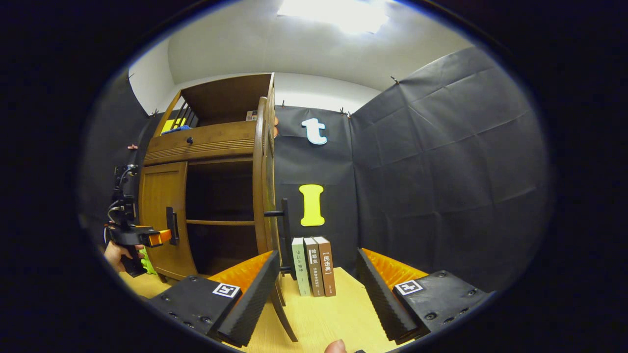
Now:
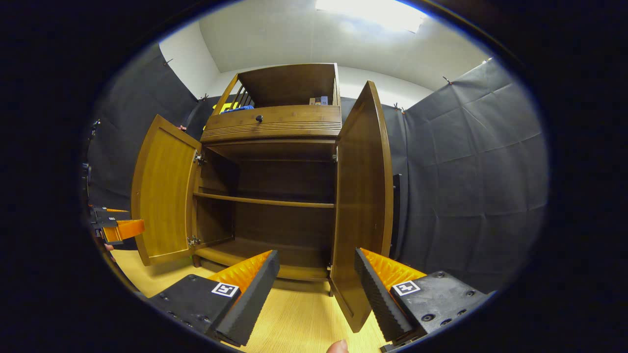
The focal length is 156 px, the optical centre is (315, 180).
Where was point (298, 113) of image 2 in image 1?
[225, 132]
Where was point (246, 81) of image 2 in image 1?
[188, 97]
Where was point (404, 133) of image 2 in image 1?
[349, 137]
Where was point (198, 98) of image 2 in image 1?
[149, 114]
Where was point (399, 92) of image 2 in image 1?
[349, 96]
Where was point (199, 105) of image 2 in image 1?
[149, 122]
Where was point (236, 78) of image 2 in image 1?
[179, 95]
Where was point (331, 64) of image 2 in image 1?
[269, 75]
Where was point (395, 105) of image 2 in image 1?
[341, 110]
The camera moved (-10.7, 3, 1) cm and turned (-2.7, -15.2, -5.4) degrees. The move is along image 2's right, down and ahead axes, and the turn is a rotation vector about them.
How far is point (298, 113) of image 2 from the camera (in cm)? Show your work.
Match in image 1: (225, 132)
Lens distortion: too large to triangulate
Depth by eye ≈ 51.5 cm
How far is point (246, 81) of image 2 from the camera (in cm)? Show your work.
Match in image 1: (188, 97)
Lens distortion: too large to triangulate
Depth by eye ≈ 75.0 cm
